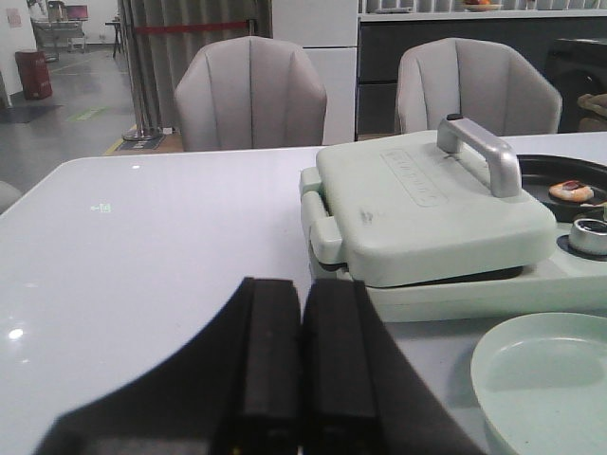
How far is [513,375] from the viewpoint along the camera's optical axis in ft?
1.144

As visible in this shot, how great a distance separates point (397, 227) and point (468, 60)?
1250 mm

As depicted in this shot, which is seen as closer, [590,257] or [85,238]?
[590,257]

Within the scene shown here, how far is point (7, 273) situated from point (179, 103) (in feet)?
3.621

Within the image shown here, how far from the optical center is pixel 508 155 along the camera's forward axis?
1.283 ft

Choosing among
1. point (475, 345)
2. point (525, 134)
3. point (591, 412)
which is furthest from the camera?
point (525, 134)

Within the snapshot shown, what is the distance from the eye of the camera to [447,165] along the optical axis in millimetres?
466

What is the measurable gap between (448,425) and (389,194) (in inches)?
14.33

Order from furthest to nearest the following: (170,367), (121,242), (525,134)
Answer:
(525,134), (121,242), (170,367)

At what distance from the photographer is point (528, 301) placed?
1.247ft

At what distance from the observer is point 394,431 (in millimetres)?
66

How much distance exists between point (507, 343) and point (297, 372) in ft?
1.131

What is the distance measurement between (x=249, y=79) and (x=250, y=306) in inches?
64.54

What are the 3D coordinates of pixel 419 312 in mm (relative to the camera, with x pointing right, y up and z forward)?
(92, -85, 373)

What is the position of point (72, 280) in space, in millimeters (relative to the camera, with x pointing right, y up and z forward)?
(-247, -79, 501)

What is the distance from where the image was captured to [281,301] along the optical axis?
104mm

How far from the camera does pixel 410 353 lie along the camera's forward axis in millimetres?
383

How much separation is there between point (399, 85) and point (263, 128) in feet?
1.768

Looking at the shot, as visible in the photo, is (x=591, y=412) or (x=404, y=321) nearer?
(x=591, y=412)

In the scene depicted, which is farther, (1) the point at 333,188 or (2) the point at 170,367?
(1) the point at 333,188

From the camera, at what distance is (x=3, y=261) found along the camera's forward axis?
0.540 meters

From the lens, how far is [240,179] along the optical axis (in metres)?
0.782

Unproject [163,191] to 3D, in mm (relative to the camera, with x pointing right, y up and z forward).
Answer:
(-222, 23, 734)
